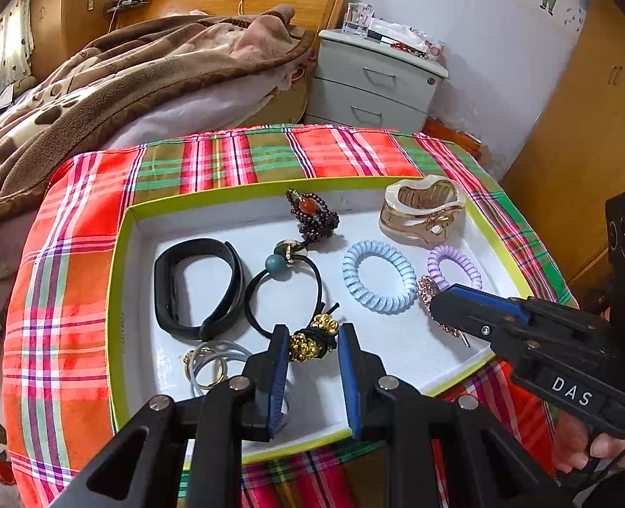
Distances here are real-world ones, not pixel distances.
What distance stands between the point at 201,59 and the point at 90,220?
1.482ft

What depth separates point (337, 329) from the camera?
0.406 ft

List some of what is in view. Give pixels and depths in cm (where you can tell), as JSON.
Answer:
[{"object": "plaid cloth", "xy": [70, 268]}, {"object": "dark beaded brooch", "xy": [312, 214], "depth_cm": 17.1}, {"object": "teal bead", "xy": [276, 264], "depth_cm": 15.9}, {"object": "black band", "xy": [195, 286]}, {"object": "clip", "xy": [426, 288], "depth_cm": 16.9}, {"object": "nightstand", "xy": [377, 83], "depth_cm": 67.3}]

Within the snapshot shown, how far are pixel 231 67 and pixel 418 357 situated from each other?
0.566 metres

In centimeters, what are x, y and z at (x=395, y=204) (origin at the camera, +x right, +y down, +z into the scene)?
(6.0, -3.6, 18.4)

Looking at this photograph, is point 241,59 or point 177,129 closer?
point 177,129

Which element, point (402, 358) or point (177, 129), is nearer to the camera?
point (402, 358)

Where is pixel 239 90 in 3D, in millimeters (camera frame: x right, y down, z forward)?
(-147, -333, 453)

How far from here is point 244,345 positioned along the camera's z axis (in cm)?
13.5

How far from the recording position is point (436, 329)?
0.533ft

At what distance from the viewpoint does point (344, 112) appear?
0.779 metres

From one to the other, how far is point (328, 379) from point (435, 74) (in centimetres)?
83.9

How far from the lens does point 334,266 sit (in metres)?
0.178

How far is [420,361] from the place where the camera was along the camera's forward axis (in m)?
0.147

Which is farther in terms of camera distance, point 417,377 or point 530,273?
point 530,273

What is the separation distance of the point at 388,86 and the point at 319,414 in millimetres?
844

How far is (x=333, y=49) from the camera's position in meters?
0.622

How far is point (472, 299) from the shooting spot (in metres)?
0.127
